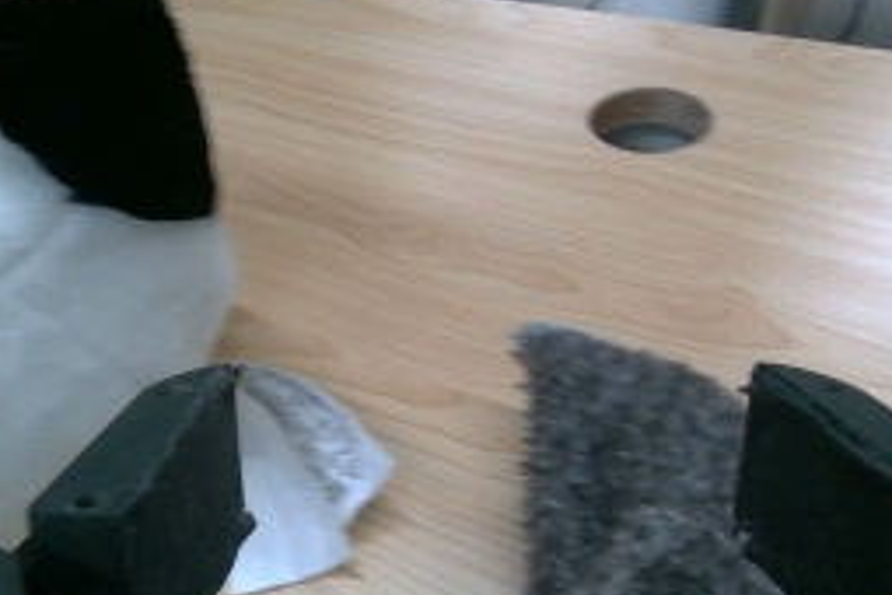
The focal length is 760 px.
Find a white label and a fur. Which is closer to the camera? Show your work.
White label: pixel (292, 474), depth ~ 20.8 cm
Fur: pixel (617, 526), depth ~ 17.5 cm
Compare the depths: 17.5 < 20.8
Closer: fur
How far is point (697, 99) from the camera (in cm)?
31.8
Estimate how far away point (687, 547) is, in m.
0.161
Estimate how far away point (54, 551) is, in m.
0.066
